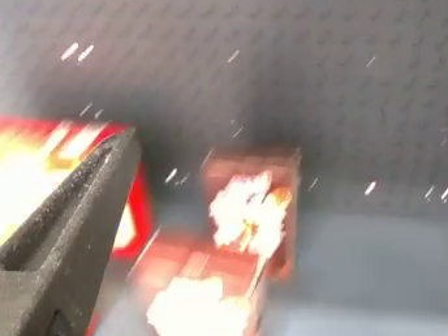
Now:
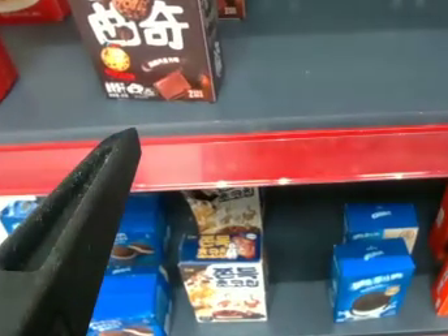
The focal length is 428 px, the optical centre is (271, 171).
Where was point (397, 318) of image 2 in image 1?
out of view
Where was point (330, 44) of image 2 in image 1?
[361, 324]
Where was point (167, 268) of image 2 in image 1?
out of view
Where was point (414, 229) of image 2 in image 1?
out of view
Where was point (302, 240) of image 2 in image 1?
out of view
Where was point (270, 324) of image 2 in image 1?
out of view
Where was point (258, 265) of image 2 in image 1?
out of view
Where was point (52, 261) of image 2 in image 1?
on the gripper
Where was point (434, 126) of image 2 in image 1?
out of view
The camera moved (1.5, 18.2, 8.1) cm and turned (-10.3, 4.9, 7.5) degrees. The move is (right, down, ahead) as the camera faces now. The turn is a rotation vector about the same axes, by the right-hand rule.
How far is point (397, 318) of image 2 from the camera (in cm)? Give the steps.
Same point in image 1: out of view, so can't triangulate
Depth by eye ~ 61.1 cm
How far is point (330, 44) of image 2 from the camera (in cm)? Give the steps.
Same point in image 1: (361, 324)
Lens distortion: small
Without the rotation = (361, 324) rotated by (10.3, -4.9, -7.5) degrees = (333, 230)
Parallax in y = 230 - 44 = 186 px
Pixels from centre = 230 - 171 = 59 px
Depth = (focal length * move down - pixels from centre * move ahead) / parallax = (428 * 18.2 - 59 * 8.1) / 186 = (7789.6 - 477.9) / 186 = 7311.7 / 186 = 39.3 cm
